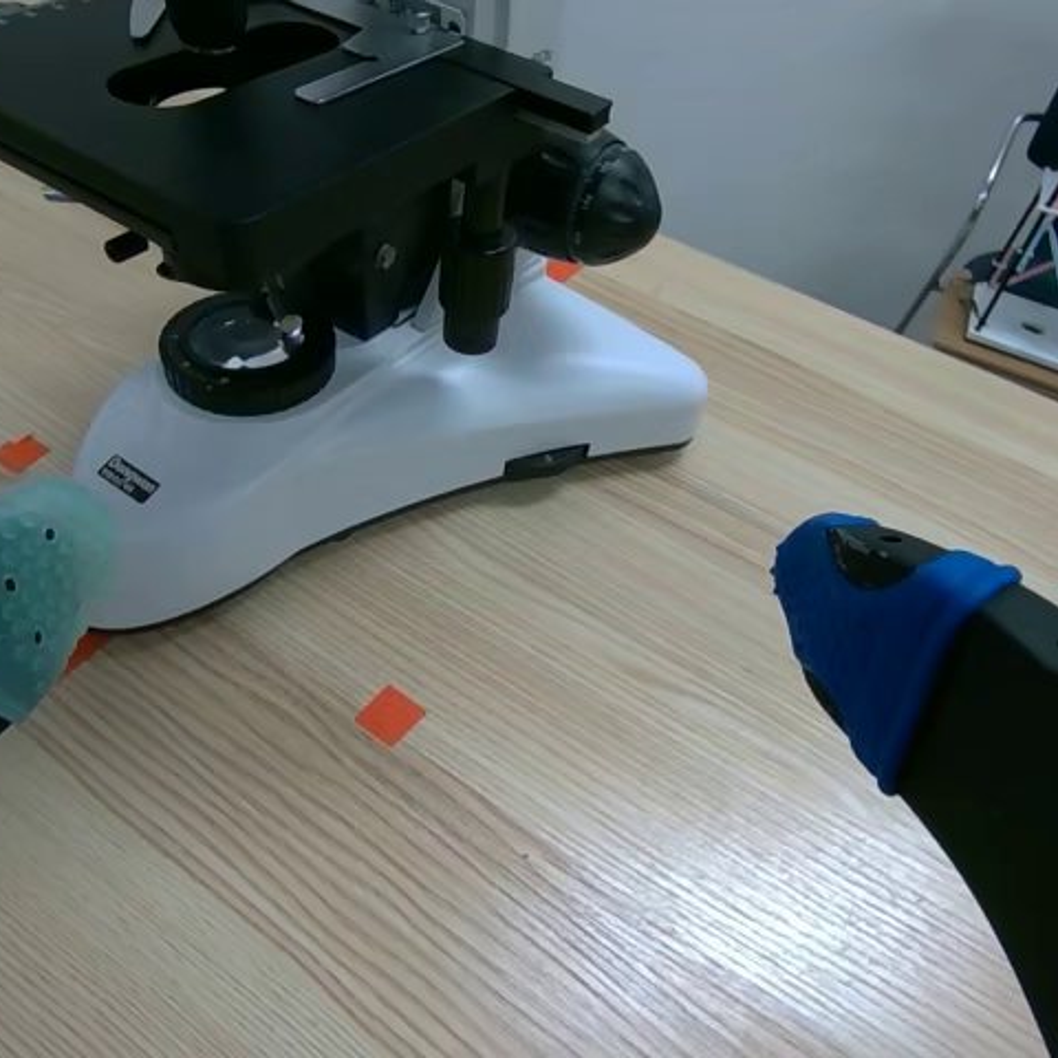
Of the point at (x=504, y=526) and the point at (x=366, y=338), the point at (x=504, y=526) is lower.
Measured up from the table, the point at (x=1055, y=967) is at two hundred sixteen millimetres.
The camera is two hundred ninety-two millimetres above the table.
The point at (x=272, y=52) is one hundred eighty millimetres above the table.
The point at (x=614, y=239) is one hundred twenty-one millimetres above the table.
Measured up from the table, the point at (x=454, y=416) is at fifty-one millimetres.
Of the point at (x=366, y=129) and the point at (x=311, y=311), the point at (x=311, y=311) is lower.
